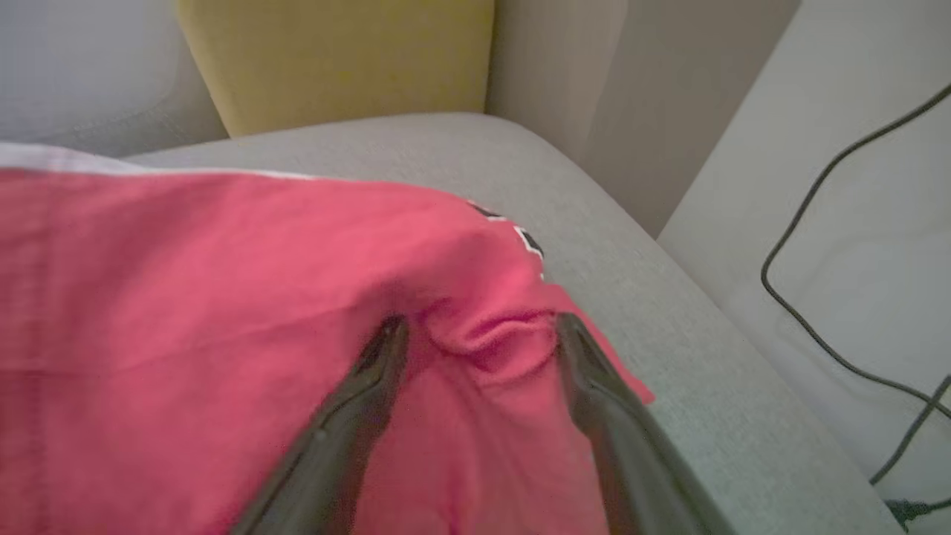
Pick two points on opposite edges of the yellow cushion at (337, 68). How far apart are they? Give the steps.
Physical size ≈ 29.5 cm
Edge pixels: (199, 68), (487, 68)
Size in the image = 487 - 199 = 288 px
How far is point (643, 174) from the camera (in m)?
0.46
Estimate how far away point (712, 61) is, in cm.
36.3
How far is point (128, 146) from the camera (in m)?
0.36
